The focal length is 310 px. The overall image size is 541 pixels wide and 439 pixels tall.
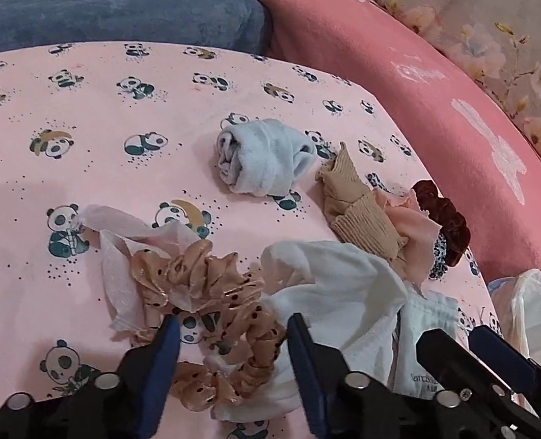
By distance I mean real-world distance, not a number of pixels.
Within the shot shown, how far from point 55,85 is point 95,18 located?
21.8 centimetres

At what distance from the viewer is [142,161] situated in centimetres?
19.7

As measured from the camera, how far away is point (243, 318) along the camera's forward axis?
0.124m

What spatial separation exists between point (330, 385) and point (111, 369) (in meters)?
0.108

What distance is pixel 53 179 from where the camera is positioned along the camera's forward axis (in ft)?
0.535

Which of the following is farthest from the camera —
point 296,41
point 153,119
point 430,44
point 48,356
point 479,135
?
point 430,44

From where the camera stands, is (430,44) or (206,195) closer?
(206,195)

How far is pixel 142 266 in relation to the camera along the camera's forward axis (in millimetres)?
127

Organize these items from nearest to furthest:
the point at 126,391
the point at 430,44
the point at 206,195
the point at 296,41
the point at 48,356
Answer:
the point at 126,391, the point at 48,356, the point at 206,195, the point at 296,41, the point at 430,44

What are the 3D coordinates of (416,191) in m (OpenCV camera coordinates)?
(0.136, -0.027, 0.269)

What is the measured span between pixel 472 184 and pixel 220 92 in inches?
15.38

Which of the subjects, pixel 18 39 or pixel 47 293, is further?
pixel 18 39

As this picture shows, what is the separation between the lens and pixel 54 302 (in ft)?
0.418

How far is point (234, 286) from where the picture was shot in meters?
0.124

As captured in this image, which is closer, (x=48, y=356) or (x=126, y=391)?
(x=126, y=391)

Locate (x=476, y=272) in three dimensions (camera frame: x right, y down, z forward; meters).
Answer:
(0.235, 0.054, 0.297)

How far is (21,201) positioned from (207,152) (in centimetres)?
13.5

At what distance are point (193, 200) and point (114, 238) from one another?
0.070 metres

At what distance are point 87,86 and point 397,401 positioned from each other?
0.958 feet

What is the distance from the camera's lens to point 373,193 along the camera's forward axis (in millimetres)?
251

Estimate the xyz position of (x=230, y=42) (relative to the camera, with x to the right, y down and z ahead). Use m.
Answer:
(-0.072, -0.358, 0.555)

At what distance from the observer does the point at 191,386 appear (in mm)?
118

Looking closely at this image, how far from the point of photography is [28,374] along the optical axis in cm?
10.3
